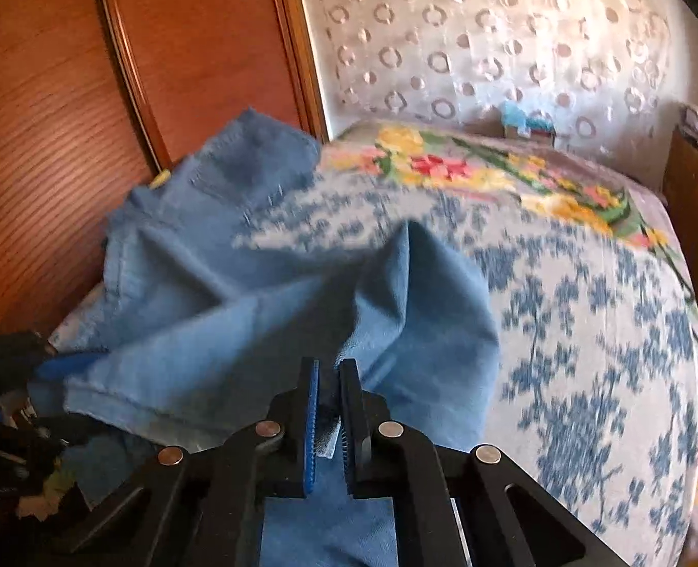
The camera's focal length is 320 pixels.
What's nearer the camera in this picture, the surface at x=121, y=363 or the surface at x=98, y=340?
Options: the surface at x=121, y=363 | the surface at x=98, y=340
the surface at x=121, y=363
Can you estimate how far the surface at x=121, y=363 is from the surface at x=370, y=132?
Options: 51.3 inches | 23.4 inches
51.3 inches
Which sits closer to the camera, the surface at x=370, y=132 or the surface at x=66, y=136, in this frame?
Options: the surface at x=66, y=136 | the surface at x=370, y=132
the surface at x=66, y=136
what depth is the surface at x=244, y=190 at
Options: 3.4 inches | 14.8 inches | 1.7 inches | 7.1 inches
14.8 inches
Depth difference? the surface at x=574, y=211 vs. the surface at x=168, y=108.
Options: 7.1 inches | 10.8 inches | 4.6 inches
4.6 inches
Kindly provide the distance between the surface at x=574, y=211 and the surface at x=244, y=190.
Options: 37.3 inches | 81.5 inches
37.3 inches
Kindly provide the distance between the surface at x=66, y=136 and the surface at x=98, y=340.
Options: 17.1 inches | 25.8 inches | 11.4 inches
25.8 inches
